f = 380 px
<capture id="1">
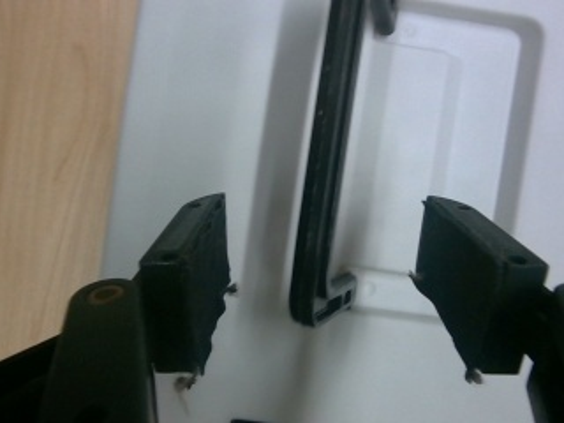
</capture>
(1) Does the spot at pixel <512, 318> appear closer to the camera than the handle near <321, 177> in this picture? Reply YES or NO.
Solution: YES.
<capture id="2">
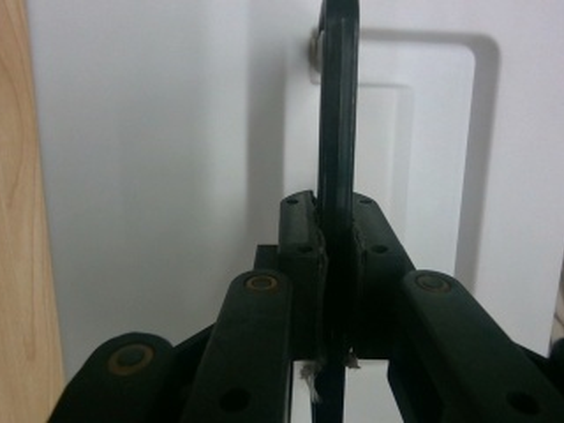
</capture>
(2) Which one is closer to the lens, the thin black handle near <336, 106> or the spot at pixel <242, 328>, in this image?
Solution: spot at pixel <242, 328>
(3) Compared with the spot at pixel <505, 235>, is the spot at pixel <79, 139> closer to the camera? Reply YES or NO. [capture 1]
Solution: NO.
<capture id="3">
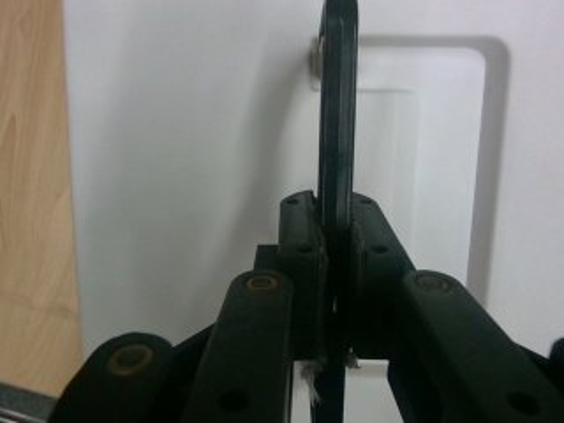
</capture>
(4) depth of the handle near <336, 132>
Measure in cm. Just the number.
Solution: 8.5
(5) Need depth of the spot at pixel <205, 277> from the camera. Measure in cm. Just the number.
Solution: 19.4
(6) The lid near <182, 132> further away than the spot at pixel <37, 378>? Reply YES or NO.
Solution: NO.
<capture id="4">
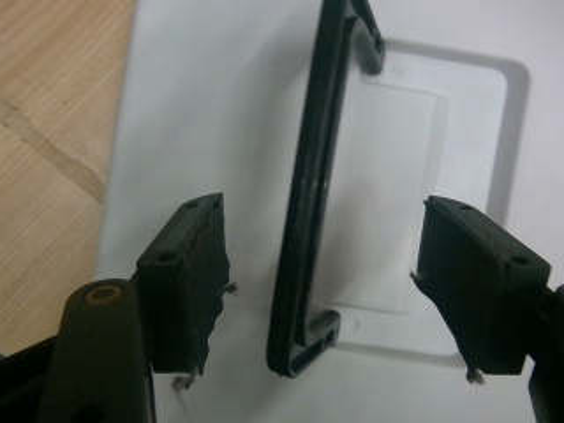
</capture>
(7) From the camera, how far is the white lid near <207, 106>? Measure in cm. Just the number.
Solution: 15.3
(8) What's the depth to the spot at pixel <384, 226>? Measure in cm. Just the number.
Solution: 14.8
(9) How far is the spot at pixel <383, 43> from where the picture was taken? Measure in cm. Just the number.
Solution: 14.1
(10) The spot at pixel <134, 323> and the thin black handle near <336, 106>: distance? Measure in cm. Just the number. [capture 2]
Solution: 16.7
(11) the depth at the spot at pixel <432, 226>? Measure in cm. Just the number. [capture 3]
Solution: 19.0
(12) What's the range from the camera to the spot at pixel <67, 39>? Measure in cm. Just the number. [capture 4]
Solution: 16.5
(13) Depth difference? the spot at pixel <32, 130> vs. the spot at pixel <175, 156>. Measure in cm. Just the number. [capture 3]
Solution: 13.8
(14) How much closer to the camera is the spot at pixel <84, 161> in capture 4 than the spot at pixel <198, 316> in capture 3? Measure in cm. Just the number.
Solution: 3.1
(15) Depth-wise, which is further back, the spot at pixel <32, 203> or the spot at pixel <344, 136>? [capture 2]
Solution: spot at pixel <32, 203>
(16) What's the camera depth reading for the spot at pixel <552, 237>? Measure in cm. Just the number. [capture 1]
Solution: 13.4
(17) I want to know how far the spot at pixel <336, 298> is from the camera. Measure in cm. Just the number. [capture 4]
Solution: 14.7
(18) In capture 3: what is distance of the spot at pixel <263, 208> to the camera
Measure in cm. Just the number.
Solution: 18.7
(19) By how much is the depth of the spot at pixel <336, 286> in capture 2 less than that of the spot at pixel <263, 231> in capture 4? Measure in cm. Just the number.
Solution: 6.2
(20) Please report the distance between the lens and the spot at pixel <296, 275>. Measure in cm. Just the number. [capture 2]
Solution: 8.0
